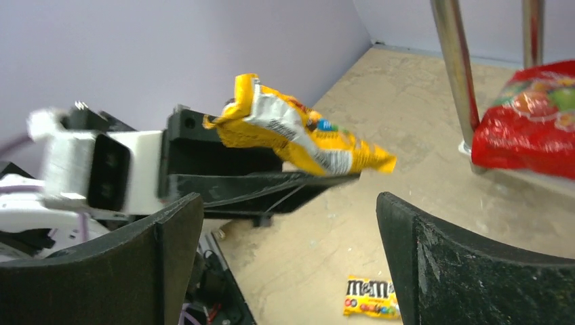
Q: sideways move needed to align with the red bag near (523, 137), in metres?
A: Should be 0.285m right.
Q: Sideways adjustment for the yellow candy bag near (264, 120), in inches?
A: It's 0.5in left.
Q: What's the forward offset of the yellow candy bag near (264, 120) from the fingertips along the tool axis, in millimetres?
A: About 22mm.
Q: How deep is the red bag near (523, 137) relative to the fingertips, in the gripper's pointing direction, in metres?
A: Around 0.170m forward.
